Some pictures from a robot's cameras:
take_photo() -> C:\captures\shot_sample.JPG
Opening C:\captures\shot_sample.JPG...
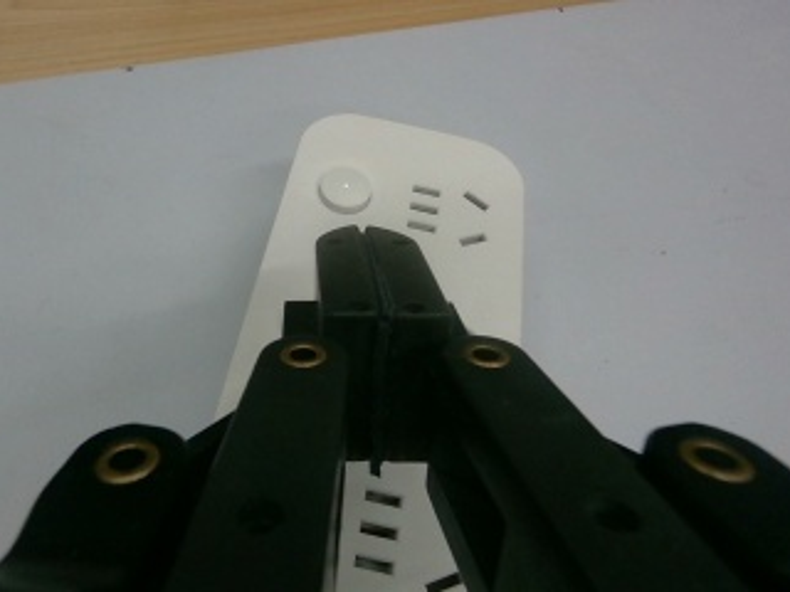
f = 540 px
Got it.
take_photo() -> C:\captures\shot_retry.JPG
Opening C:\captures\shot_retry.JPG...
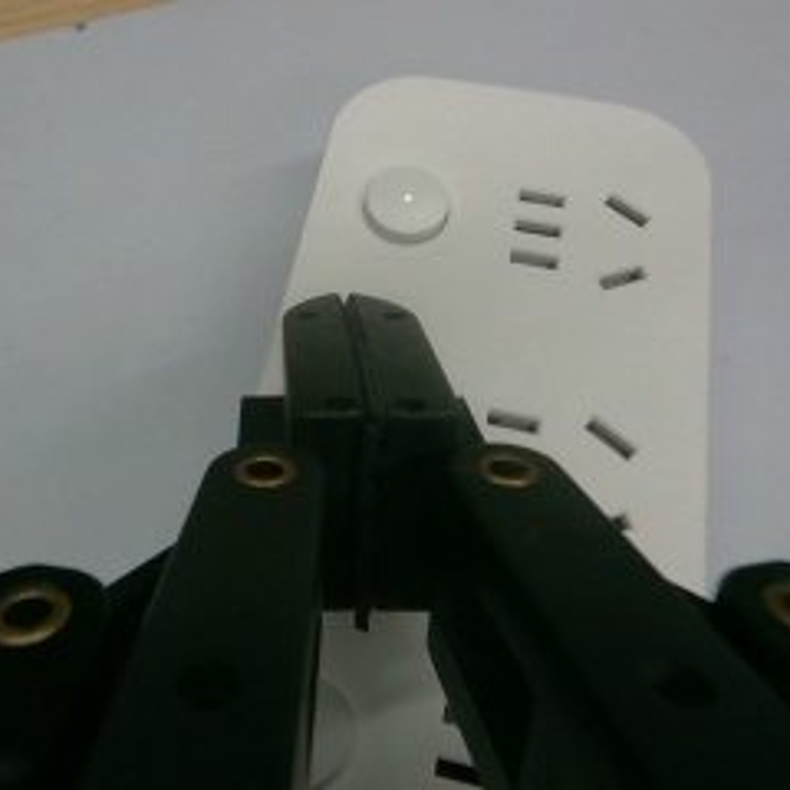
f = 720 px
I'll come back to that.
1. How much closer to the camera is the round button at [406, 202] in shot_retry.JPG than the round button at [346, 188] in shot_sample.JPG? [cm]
3cm
